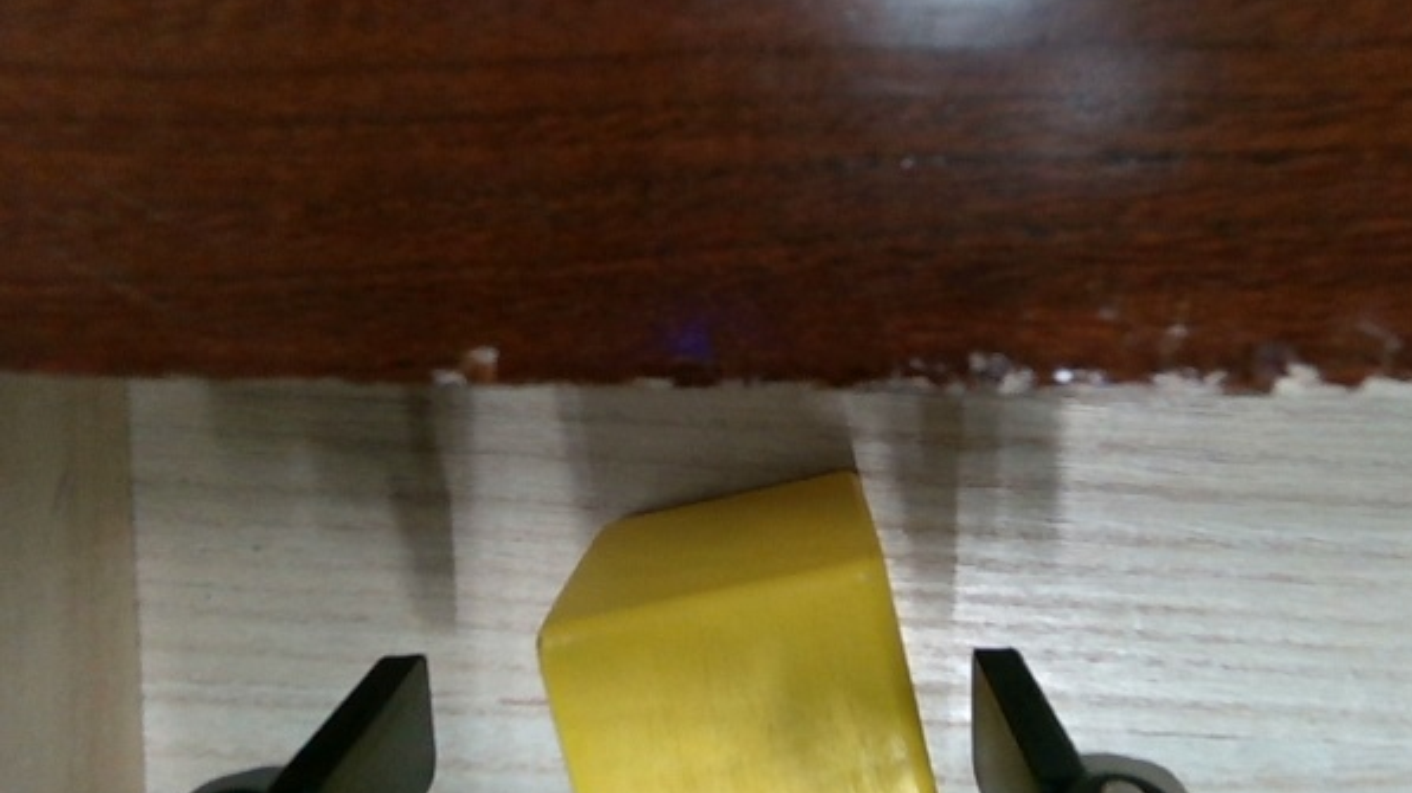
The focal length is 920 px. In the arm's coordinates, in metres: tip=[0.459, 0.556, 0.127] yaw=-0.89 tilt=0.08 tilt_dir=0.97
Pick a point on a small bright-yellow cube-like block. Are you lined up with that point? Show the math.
Small bright-yellow cube-like block: pixel (735, 699)
Where the gripper would land: (703, 668)
Gap right in the image ~ 0.008 m
Gap up in the image ~ 0.013 m, after correcting for the viewing angle (in raw pixels, the point is below the landing spot)
Image right, in the arm's axes = (cos(yaw), sin(yaw)) = (cos(-0.89), sin(-0.89)) = (0.629, -0.777)
Image up, in the arm's axes = (-sin(yaw), cos(yaw)) = (0.777, 0.629)
Move = gap right * image right + gap up * image up = 0.008 * (0.629, -0.777) + 0.013 * (0.777, 0.629) = (0.015, 0.002) m
Target = tip + move = (0.459, 0.556) + (0.015, 0.002) = (0.474, 0.558) m
Distance to move = sqrt(0.015**2 + 0.002**2) = 0.015 m
Lined up (within 0.02 m)? 0.015 < 0.02, so yes
